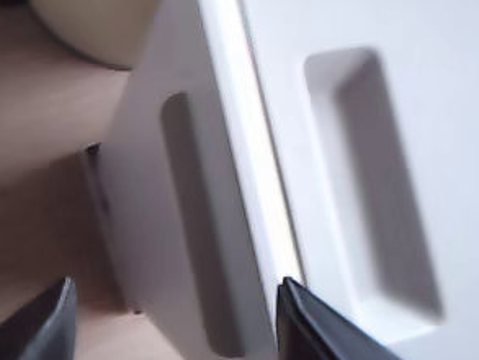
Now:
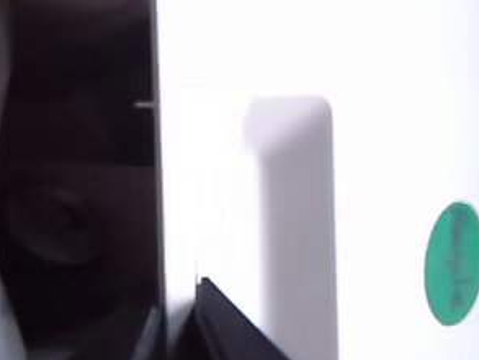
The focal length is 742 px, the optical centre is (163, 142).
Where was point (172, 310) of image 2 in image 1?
moved
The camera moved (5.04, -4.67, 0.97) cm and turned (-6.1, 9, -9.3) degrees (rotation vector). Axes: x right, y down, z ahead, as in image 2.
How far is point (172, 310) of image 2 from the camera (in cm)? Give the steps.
Match in image 1: it moved, so can't triangulate
Estimated depth ≈ 11.9 cm
